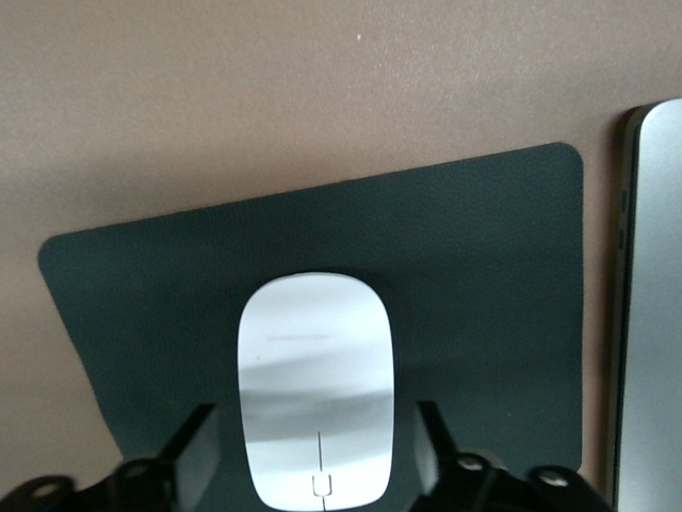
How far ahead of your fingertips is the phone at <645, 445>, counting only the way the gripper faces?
0.022 metres
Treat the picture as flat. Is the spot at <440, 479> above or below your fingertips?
below
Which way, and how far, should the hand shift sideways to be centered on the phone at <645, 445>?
0.149 metres to the right
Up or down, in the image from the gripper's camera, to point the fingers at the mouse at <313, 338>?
up
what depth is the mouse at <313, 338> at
0.151 metres
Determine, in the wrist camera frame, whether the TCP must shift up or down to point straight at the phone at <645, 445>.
down
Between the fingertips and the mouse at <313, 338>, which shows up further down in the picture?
the fingertips
